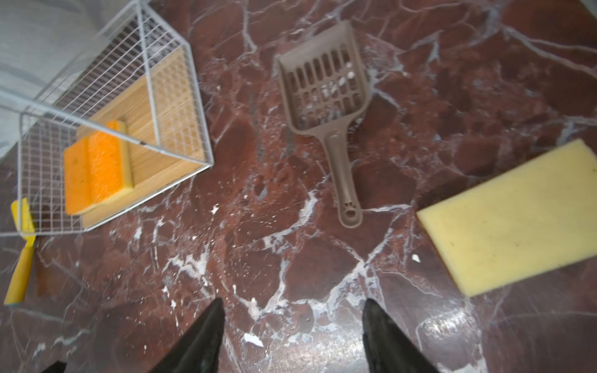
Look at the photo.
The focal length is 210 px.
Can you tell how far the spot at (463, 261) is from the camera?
6.6 in.
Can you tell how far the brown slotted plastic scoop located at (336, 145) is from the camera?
8.4 in.
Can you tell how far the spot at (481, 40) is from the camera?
7.7 in.
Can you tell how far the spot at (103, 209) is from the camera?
14.1 in.
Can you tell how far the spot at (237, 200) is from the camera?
10.9 in.
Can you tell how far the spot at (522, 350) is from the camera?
6.5 in.
